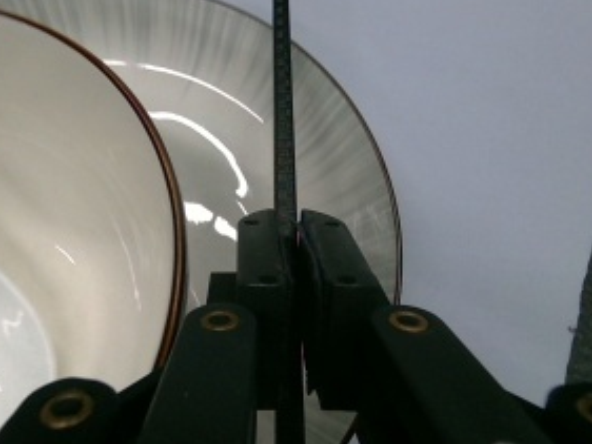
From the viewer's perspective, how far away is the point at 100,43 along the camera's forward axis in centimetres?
15.6

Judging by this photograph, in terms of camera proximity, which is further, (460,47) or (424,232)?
(460,47)

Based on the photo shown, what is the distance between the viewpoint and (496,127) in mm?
185

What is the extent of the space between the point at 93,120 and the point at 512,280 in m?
0.140

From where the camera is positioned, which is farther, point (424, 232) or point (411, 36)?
point (411, 36)

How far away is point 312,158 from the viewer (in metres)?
0.146

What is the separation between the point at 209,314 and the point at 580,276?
144 mm

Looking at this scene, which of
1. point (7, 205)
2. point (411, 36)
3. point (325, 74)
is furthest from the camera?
point (411, 36)

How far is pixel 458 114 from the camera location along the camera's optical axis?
18.5 centimetres

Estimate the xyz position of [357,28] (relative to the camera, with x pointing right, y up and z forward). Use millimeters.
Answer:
(25, 81, 196)

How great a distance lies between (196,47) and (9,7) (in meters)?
0.064

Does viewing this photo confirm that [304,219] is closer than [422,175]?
Yes

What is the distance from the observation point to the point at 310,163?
0.146 metres

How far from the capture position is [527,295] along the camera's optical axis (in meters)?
0.160

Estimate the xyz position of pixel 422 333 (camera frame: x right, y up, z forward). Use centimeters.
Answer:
(1.8, -1.6, 6.9)

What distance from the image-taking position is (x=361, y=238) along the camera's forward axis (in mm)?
132

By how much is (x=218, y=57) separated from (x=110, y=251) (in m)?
0.078

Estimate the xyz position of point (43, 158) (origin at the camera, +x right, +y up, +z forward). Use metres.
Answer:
(-0.066, 0.017, 0.113)

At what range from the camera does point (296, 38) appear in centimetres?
18.9

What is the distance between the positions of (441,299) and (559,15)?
0.145 metres

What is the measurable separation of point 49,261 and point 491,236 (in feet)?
0.471

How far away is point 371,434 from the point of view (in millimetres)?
74

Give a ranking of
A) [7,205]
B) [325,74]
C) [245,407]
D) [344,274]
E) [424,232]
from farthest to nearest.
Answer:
[424,232] → [325,74] → [7,205] → [344,274] → [245,407]
